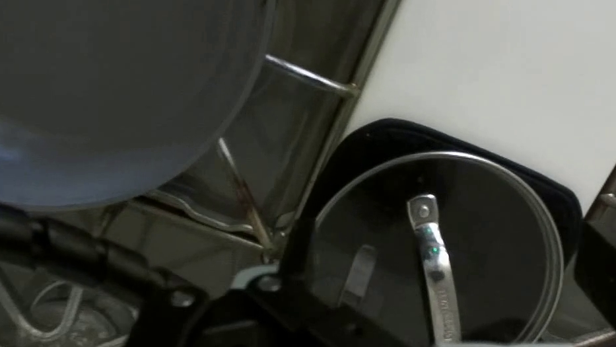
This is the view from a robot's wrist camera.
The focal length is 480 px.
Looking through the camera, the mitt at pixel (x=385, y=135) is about 283 millimetres away.
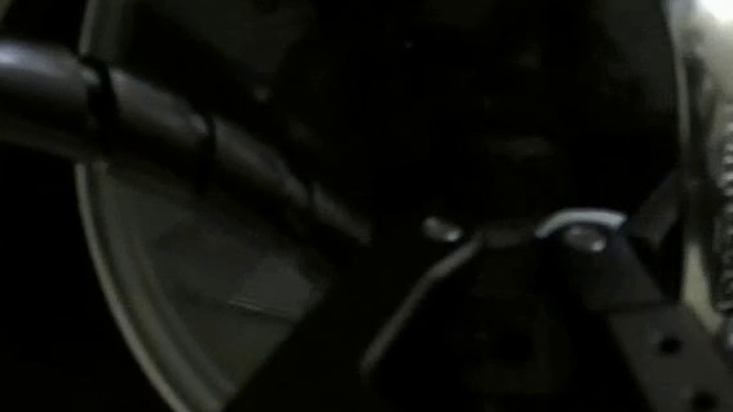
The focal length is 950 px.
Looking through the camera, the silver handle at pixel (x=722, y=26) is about 120 millimetres away.
